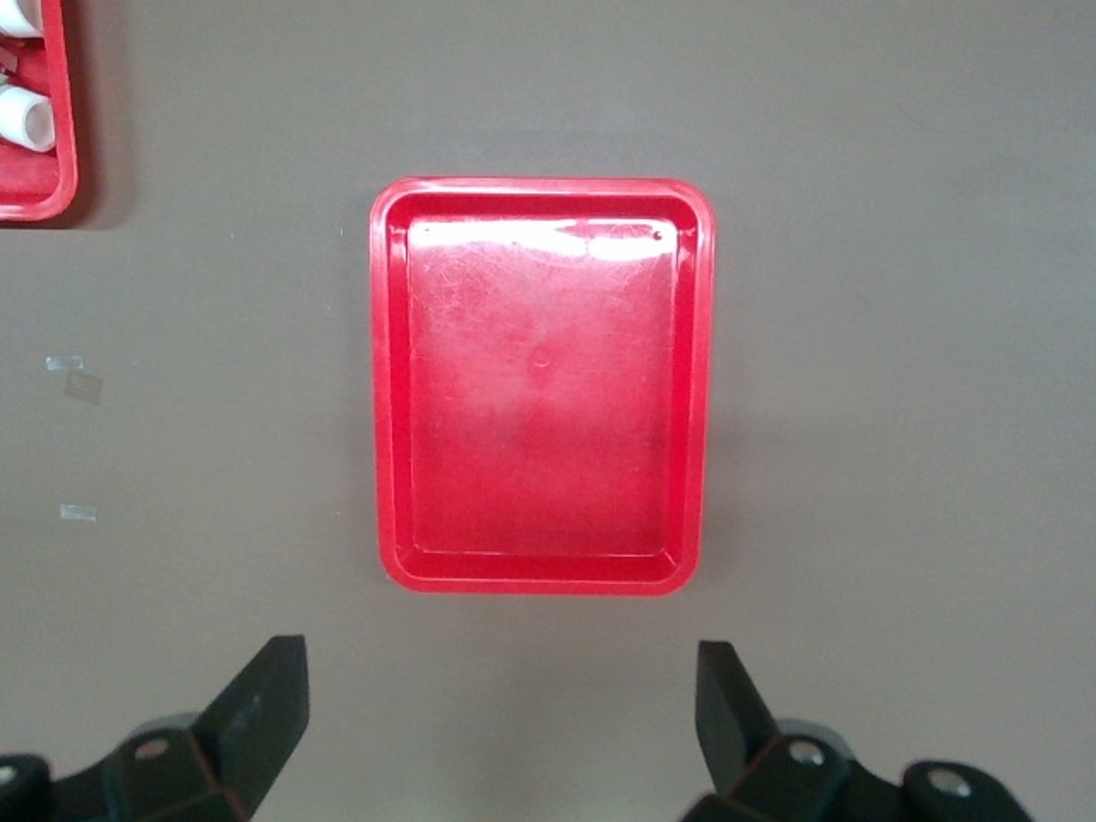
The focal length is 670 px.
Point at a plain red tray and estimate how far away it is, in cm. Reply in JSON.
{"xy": [542, 307], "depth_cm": 54.3}
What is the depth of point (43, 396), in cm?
56.4
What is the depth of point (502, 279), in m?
0.540
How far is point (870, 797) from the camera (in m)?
0.101
